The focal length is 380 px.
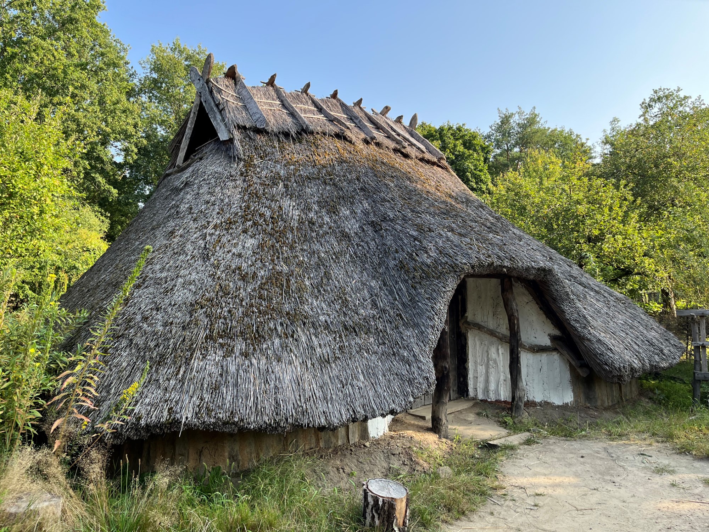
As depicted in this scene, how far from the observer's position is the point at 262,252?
4.15 meters

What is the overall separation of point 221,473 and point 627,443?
15.3 feet

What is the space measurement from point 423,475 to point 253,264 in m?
2.79

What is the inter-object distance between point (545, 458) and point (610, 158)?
1233 cm

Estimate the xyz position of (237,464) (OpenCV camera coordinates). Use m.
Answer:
(-1.13, 1.91, 3.66)

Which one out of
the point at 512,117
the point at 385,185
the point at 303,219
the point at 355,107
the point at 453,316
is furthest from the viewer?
the point at 512,117

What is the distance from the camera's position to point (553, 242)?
9.65 m

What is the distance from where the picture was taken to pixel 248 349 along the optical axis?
3.38m

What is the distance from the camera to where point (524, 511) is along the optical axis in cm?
326

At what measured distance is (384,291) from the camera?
416 centimetres

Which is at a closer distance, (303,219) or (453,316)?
(303,219)

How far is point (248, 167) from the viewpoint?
17.4 ft

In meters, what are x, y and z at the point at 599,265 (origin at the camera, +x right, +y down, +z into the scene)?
(5.52, 0.00, 8.52)

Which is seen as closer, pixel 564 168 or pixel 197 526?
pixel 197 526

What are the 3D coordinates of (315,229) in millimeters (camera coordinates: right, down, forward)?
(-478, -448, 4621)

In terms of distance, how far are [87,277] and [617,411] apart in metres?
8.48

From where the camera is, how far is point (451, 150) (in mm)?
18438

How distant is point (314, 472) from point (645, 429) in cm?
435

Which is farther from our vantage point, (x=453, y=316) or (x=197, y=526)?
(x=453, y=316)

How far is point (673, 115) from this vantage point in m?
12.2

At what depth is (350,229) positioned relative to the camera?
186 inches

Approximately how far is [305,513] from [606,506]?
2567 mm

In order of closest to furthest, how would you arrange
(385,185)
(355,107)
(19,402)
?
(19,402) < (385,185) < (355,107)
